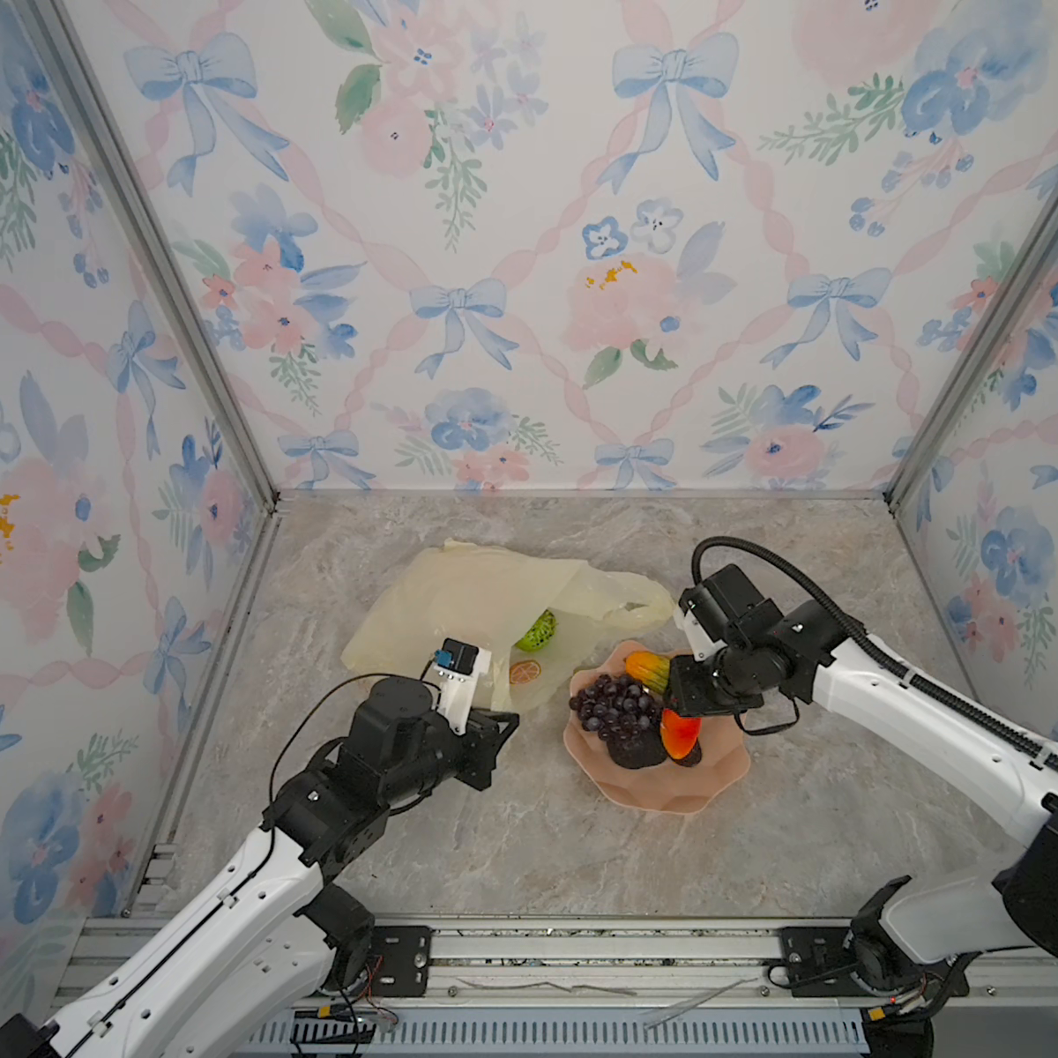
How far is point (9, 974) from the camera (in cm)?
67.0
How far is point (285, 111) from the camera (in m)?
0.808
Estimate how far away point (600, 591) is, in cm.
95.7
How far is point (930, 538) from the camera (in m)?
1.203
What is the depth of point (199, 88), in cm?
78.1
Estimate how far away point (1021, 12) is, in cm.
73.2
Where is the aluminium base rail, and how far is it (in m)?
(731, 987), 0.744 m
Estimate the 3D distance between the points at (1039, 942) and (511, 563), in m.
0.650
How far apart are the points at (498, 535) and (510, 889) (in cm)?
58.9
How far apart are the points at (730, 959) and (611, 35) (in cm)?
108.2
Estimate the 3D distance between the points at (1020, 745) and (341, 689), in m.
0.562
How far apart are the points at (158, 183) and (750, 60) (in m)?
0.758
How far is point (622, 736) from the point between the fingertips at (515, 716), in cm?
17.5
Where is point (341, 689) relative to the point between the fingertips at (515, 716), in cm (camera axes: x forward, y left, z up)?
-12.5, 16.4, 5.6
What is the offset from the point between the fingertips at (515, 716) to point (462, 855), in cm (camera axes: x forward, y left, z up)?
7.0, 7.0, -19.3
